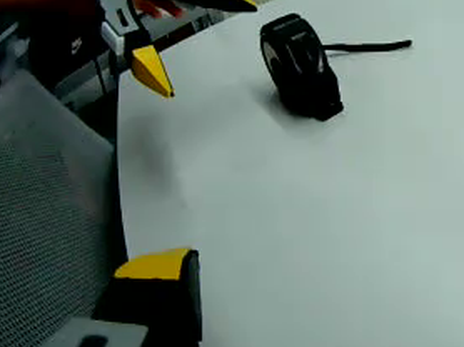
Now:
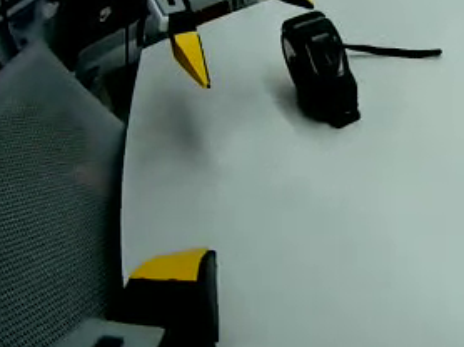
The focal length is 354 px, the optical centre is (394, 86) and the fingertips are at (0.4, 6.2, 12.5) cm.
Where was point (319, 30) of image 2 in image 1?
[297, 30]
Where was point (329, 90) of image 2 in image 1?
[312, 87]
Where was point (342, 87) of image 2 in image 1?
[324, 82]
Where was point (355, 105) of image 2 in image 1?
[337, 98]
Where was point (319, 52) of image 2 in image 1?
[300, 50]
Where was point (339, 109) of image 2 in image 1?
[323, 102]
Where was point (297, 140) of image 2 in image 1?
[285, 138]
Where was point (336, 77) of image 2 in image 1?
[317, 73]
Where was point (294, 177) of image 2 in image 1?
[283, 175]
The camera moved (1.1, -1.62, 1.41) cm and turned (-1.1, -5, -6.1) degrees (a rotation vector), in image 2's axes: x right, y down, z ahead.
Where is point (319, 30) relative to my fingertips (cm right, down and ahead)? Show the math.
Same point in image 1: (297, 30)
Lens distortion: too large to triangulate
Depth ~ 30.7 cm
Right of the camera ~ -6.6 cm
Down from the camera ~ -5.0 cm
From the fingertips = (right, down, depth) - fingertips = (-6.6, -5.0, 30.7) - (0.4, 6.2, 12.5) = (-7.0, -11.2, 18.2) cm
Between the fingers? no
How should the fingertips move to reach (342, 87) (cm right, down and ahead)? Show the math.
Same point in image 1: (324, 82)
Lens distortion: small
With the camera's turn undone = (324, 82) rotated by (1.1, 5, 6.1) degrees = (357, 70)
Shift in y = 70 - 87 = -17 px
Pixels from centre = 70 - 86 = -16 px
Depth = (focal length * move down - pixels from centre * move ahead) / shift = (354 * (-1.62) - (-16) * 1.41) / (-17) = (-573.48 - (-22.56)) / (-17) = -550.92 / (-17) = 32.4 cm
Right of the camera = (x - centre x) * depth / focal length = (342 - 394) * 32.4 / 354 = -4.8 cm
Down from the camera = (y - centre y) * depth / focal length = (87 - 86) * 32.4 / 354 = 0.1 cm
From the fingertips = (right, down, depth) - fingertips = (-4.8, 0.1, 32.4) - (0.4, 6.2, 12.5) = (-5.2, -6.1, 19.9) cm
Between the fingers? no
